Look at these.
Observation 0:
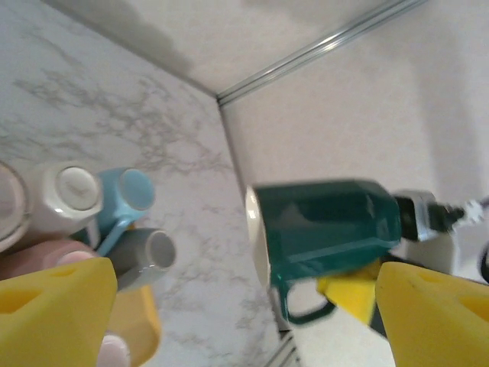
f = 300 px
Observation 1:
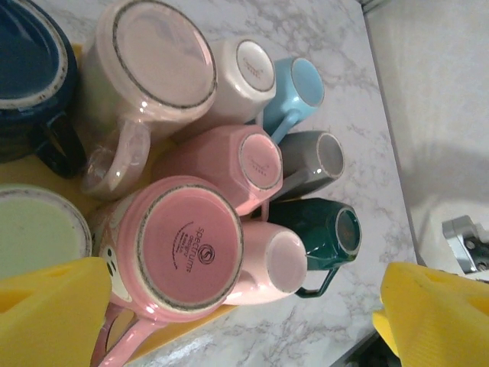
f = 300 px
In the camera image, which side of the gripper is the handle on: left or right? left
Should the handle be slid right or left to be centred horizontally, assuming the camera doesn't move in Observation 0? left
